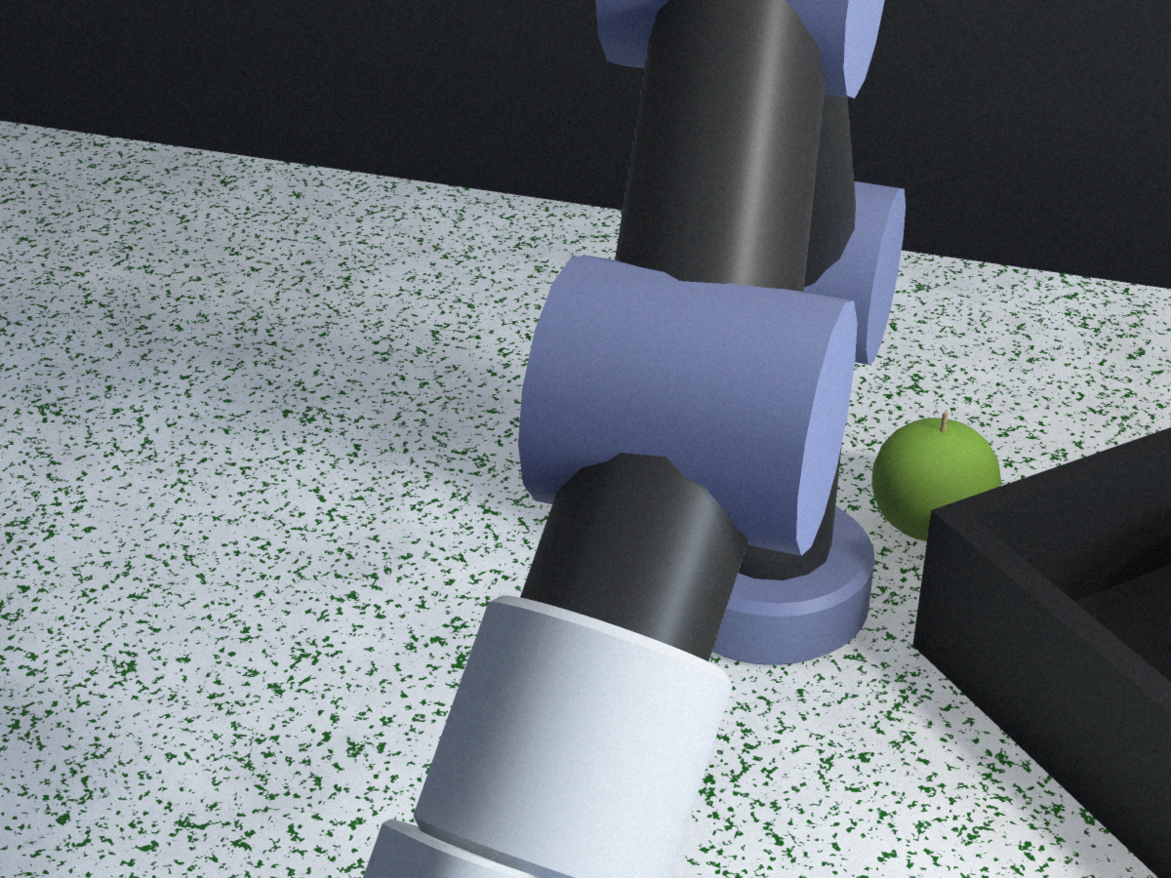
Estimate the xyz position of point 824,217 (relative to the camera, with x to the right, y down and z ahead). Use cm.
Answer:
(8.8, -8.2, 71.3)

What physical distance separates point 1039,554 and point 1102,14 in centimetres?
48.5

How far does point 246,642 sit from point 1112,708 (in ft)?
1.229

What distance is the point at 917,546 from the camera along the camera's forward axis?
92.6 centimetres

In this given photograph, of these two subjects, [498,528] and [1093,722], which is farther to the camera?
[498,528]

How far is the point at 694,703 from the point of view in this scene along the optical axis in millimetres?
510

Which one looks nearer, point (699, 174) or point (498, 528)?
point (699, 174)

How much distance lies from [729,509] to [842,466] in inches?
18.44

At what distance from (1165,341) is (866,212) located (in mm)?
400

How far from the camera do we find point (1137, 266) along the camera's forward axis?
1284 mm

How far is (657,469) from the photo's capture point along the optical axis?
517 millimetres

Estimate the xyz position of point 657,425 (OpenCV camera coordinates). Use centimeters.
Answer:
(1.9, -0.4, 51.5)

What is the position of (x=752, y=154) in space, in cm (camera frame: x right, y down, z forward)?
(4.8, -8.2, 55.3)

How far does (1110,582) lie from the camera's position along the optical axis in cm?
89.0

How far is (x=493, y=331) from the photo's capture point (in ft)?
3.571

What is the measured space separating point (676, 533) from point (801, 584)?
13.32 inches

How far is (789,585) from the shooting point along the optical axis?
33.21 inches

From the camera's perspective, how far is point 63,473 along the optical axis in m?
0.969

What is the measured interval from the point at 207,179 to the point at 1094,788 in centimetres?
72.0

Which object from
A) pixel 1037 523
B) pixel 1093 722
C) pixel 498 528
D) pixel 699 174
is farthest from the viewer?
pixel 498 528

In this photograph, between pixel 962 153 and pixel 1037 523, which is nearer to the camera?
pixel 1037 523

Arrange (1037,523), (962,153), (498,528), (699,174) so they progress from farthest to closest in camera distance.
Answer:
(962,153) → (498,528) → (1037,523) → (699,174)

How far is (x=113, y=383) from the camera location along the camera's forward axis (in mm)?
1039
